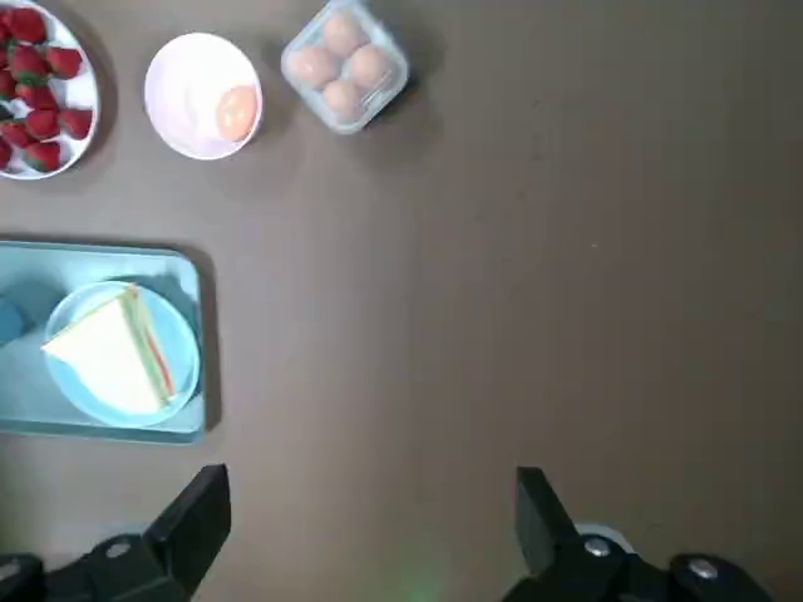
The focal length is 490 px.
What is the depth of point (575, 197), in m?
0.53
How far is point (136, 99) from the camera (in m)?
0.53
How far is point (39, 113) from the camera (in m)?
0.51
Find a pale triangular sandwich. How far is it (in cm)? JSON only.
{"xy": [113, 350], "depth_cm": 54.6}
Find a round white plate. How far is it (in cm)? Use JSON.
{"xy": [196, 68], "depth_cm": 49.7}
